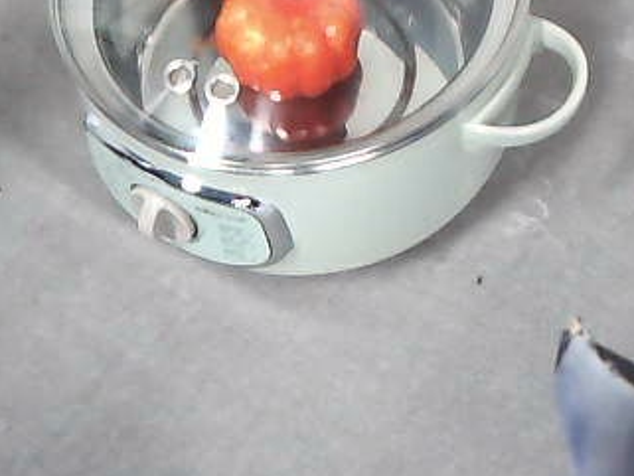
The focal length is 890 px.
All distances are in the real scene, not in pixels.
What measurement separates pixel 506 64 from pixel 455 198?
3.28 inches

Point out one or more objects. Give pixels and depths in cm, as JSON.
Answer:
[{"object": "orange pumpkin", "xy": [291, 32], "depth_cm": 46.4}]

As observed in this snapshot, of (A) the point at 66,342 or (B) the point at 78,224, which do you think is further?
(B) the point at 78,224

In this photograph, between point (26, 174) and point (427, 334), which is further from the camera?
point (26, 174)

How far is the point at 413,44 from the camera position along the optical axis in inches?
21.50

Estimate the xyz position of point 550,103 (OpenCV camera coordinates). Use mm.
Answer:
(143, -83, 556)

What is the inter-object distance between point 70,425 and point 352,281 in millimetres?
176

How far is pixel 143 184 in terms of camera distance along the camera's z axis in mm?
432

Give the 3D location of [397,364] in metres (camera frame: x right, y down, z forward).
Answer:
(0.043, 0.068, 0.492)

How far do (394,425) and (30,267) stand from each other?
0.232 meters

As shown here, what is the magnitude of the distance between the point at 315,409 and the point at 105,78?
206 mm

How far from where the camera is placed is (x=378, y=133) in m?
0.398

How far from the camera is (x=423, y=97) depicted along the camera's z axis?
1.706 feet

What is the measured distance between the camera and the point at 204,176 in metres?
0.406

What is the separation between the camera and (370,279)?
51.4cm

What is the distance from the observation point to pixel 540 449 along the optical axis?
469 millimetres

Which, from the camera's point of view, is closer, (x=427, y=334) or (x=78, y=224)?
(x=427, y=334)

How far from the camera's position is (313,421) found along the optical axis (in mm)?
480
